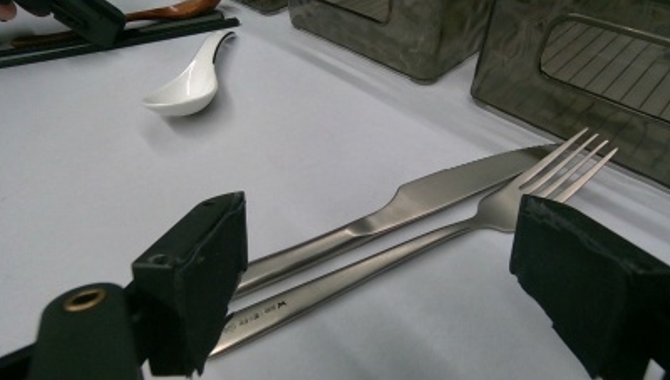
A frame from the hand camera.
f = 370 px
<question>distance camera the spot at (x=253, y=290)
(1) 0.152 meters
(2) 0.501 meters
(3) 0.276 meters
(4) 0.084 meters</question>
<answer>1</answer>
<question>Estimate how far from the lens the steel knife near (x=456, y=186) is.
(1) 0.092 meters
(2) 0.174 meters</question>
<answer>2</answer>
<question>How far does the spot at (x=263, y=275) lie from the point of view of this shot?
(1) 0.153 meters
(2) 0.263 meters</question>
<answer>1</answer>
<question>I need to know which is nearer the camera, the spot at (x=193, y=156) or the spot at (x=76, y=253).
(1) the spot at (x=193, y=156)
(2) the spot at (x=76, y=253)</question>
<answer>2</answer>
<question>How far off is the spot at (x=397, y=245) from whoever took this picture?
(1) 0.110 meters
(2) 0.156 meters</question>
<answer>2</answer>
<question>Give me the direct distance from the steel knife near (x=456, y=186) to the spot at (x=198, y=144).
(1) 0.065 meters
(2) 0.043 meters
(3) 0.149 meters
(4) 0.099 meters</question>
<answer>3</answer>
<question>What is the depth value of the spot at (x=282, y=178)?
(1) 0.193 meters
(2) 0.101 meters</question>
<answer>1</answer>
